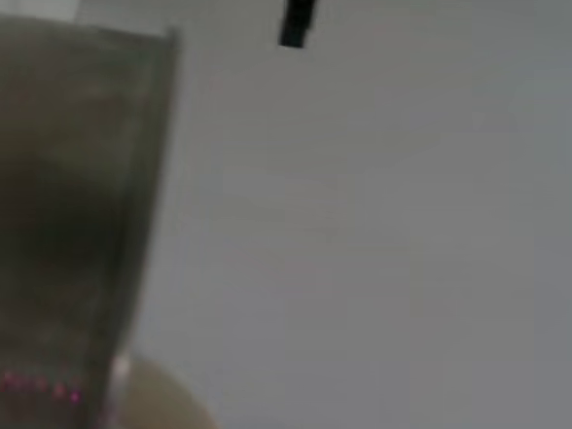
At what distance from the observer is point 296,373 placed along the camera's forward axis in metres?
0.55

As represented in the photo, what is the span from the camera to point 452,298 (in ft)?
1.94

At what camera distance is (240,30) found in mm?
687

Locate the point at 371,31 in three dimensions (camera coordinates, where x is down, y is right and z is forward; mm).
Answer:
(-216, 100, 700)

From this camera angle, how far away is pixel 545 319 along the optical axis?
0.58m

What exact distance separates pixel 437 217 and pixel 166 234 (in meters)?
0.28

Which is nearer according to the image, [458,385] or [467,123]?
[458,385]

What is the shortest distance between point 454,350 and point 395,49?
0.35m

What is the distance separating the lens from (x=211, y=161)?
2.042 ft

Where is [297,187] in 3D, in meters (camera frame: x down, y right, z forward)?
(-0.029, 0.012, 0.617)

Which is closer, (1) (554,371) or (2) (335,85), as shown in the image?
(1) (554,371)

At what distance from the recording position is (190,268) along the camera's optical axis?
1.897ft

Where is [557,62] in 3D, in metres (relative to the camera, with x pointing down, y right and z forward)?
(-0.175, 0.314, 0.687)

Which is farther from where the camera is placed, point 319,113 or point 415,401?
point 319,113

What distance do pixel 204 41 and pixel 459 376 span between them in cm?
45.2

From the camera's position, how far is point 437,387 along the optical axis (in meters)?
0.55

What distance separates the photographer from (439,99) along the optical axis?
0.67 m

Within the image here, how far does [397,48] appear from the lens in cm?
69.4

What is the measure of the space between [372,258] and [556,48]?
0.34m

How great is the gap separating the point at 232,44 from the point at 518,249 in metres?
0.39

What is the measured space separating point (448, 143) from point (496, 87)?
9.5 cm
